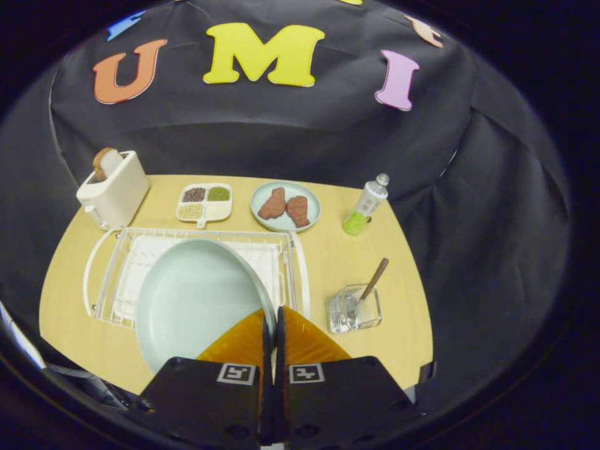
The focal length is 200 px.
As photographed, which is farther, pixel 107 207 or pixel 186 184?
pixel 186 184

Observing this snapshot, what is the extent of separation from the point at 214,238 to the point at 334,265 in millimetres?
306

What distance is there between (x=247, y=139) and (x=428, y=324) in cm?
88.1

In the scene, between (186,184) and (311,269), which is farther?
(186,184)

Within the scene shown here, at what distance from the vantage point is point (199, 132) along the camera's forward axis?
1.782ft

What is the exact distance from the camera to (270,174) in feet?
2.44

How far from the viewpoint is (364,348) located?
348 mm

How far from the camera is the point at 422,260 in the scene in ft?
2.98

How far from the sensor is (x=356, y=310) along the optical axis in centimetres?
35.4

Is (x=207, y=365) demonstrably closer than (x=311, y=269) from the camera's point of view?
Yes

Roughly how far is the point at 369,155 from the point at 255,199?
48.7 centimetres

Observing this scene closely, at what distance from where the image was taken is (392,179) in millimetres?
815

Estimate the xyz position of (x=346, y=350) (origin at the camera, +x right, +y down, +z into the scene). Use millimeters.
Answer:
(110, 301, 339)

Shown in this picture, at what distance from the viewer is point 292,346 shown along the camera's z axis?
88 mm

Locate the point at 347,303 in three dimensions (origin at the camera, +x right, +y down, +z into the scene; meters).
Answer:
(0.097, 0.173, 0.358)

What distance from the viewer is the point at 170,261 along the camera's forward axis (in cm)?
19.2

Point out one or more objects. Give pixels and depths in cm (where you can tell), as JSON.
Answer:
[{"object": "white toaster", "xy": [114, 188], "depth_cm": 30.6}, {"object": "clear square basket", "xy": [354, 309]}, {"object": "bottle", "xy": [368, 205], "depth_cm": 47.5}, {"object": "white wire dish rack", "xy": [119, 275]}, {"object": "small plate", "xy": [286, 205], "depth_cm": 57.0}, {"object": "wooden table", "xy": [356, 263], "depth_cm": 50.6}]

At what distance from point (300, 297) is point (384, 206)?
50.3 cm
